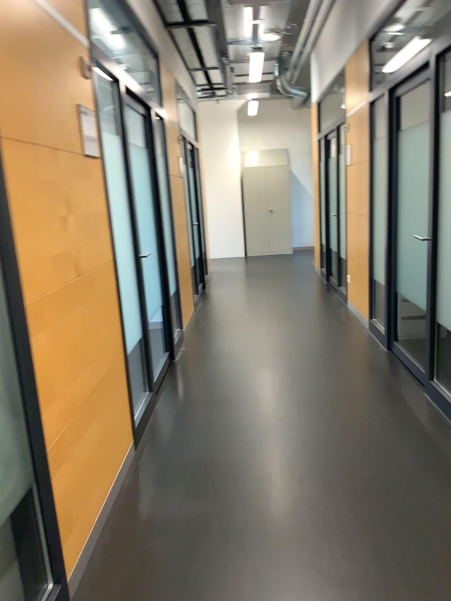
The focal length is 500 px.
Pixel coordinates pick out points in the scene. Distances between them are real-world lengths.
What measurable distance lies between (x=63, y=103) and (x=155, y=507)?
178 cm

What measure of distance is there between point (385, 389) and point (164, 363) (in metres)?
1.73

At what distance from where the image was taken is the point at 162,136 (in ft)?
14.3

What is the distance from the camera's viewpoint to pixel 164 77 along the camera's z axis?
4.62 m

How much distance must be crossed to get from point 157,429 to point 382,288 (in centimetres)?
255

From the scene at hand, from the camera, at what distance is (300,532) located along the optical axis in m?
2.04

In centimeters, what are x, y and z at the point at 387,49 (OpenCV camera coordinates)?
(122, -188, 379)

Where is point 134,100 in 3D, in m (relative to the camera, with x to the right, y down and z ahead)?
(-0.63, -1.35, 3.42)

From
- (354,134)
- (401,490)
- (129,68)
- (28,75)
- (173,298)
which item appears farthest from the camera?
(354,134)

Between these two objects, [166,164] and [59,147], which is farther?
[166,164]

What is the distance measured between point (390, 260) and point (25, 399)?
11.9 ft

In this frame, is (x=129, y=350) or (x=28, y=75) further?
(x=129, y=350)

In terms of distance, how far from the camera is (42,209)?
5.69 ft

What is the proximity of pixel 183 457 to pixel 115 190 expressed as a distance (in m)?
1.51

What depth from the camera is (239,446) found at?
2781mm

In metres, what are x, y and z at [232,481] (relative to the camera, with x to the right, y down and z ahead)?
(0.03, 0.89, 2.44)

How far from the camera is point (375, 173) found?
4.44 m

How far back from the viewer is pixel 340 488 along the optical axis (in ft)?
7.62

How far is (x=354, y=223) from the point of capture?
16.2 ft

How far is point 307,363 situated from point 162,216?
1709 millimetres

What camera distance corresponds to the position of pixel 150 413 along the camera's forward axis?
3.26 m

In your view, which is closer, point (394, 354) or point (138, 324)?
point (138, 324)

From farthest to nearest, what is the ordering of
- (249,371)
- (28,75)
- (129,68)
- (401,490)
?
(249,371) > (129,68) > (401,490) > (28,75)
